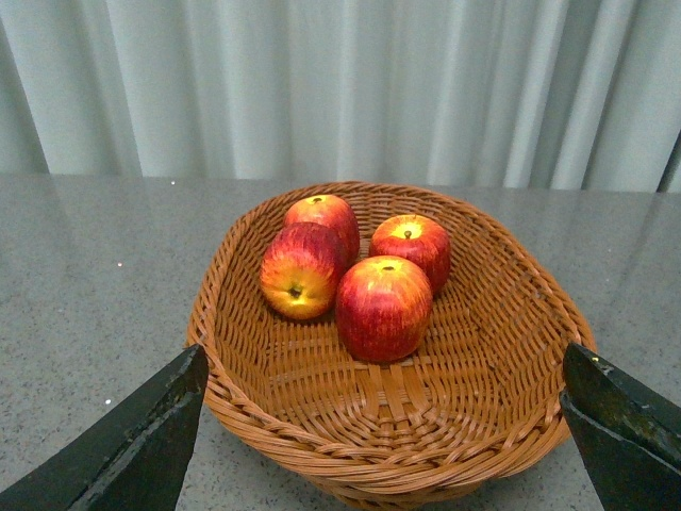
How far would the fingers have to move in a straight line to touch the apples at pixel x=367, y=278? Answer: 0.180 metres
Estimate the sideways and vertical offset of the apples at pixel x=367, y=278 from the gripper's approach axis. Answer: right 0.010 metres / down 0.081 metres
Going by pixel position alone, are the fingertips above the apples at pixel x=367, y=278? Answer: no
